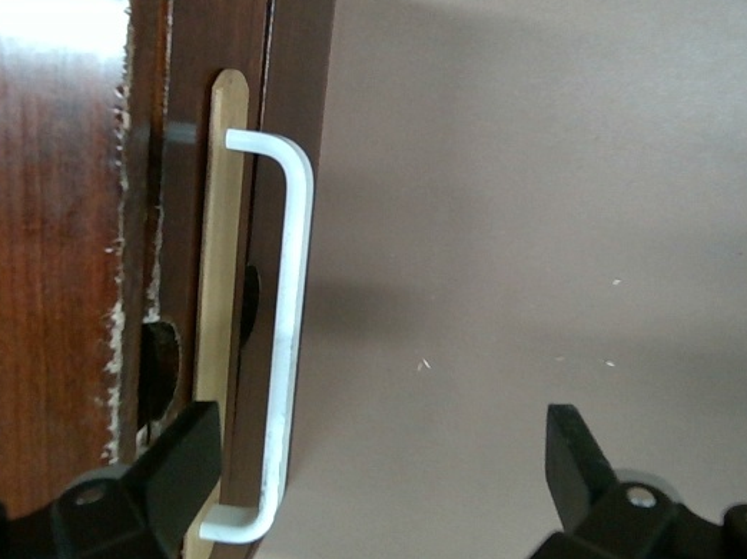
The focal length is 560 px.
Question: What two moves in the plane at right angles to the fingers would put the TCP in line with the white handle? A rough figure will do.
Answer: 0.07 meters to the left / 0.07 meters down

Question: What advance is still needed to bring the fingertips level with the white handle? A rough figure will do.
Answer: approximately 0.06 meters

